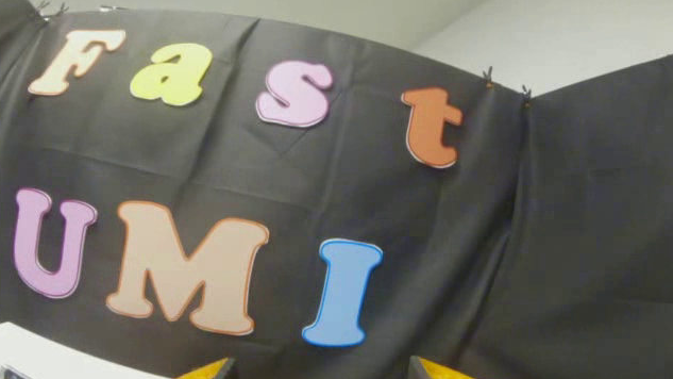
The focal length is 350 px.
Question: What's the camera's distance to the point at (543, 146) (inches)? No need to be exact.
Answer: I'd say 35 in.

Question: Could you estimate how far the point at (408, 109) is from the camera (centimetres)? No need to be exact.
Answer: Roughly 95 cm from the viewpoint.

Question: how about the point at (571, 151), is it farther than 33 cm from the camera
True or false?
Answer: true

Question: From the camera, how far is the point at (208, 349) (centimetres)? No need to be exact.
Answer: The depth is 69 cm.

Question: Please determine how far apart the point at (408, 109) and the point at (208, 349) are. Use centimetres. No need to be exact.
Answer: I get 91 cm.

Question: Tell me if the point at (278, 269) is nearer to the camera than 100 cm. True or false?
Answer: true

